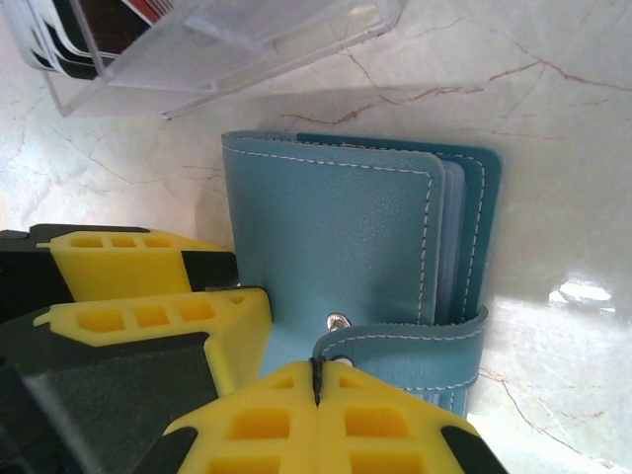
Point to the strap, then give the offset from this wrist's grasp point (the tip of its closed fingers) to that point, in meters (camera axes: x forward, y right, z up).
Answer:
(415, 341), offset (0.005, 0.025, 0.009)

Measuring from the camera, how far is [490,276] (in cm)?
10.4

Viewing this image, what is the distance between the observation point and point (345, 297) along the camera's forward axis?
0.11 meters

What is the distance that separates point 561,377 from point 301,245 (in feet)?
0.26

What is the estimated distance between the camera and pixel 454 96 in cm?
9.3

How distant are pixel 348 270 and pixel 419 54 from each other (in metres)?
0.06

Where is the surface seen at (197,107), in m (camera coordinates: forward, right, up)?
(0.136, -0.040, 0.046)

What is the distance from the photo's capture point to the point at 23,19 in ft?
0.25

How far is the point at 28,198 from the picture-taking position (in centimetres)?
23.4

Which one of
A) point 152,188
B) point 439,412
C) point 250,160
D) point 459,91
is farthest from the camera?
point 152,188

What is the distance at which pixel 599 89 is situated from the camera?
0.257 feet

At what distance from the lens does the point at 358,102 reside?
0.345 ft

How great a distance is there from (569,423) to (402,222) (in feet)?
0.25

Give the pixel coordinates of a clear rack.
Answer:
[248, 50]

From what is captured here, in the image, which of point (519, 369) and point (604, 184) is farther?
point (519, 369)

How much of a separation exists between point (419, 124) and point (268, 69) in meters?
0.05

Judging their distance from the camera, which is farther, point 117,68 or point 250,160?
point 250,160

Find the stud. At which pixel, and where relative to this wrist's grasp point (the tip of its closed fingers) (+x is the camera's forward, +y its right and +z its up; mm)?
(338, 320), offset (20, 6, 11)

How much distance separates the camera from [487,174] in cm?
9.3

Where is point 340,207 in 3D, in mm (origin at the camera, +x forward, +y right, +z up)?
(100, 7, 8)
